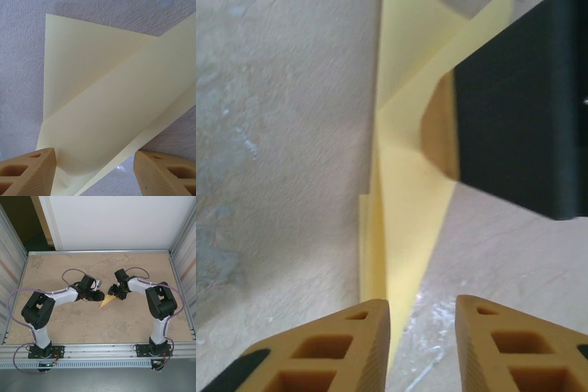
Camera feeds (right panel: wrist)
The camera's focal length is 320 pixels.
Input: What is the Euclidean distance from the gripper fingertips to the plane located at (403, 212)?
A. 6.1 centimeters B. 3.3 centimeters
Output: A. 6.1 centimeters
